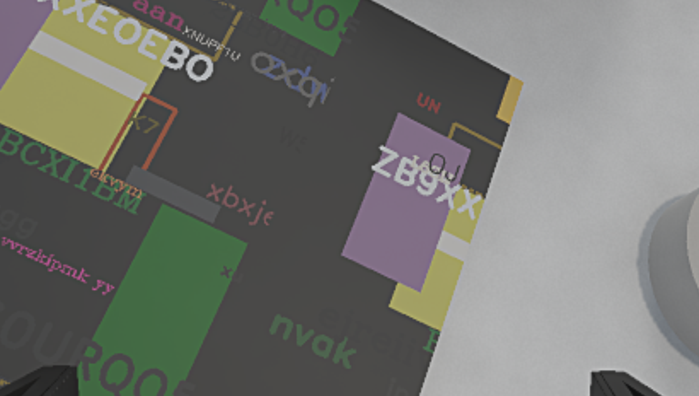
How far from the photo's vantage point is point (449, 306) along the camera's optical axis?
0.793 ft

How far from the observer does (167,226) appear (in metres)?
0.227

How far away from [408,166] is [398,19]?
47 millimetres

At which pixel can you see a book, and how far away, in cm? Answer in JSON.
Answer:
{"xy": [104, 226], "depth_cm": 22.2}

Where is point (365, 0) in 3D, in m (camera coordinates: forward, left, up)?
(0.271, -0.005, 0.057)

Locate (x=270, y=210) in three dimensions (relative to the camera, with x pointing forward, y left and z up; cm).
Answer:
(23.6, 2.0, -0.3)

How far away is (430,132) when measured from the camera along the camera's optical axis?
10.26 inches

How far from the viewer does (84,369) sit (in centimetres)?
20.8

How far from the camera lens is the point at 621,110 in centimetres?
29.8

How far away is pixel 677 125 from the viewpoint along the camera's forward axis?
0.995ft

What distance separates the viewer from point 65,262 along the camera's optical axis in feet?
0.708

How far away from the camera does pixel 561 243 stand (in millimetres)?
271

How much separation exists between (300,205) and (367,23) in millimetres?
62
